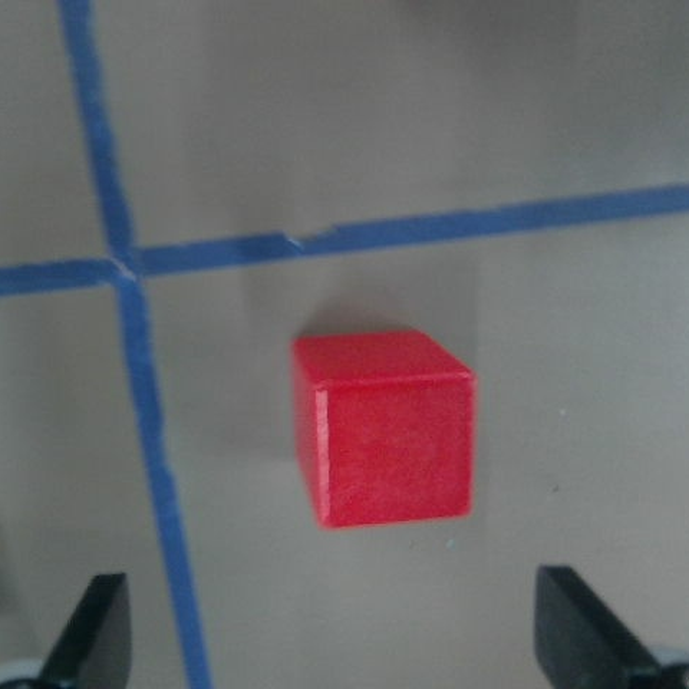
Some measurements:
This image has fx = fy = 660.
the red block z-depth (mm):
194
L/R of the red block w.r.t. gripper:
right
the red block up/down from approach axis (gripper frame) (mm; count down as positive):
-38
